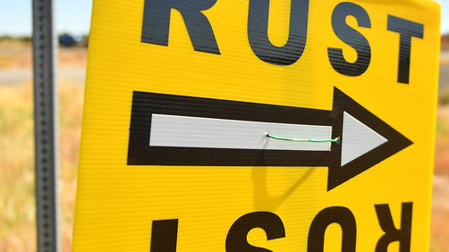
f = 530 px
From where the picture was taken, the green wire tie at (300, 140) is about 687 millimetres away.
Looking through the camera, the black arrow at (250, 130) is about 653 millimetres away.
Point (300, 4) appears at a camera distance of 691 millimetres.
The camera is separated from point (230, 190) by 644 millimetres.
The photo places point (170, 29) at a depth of 602 millimetres.
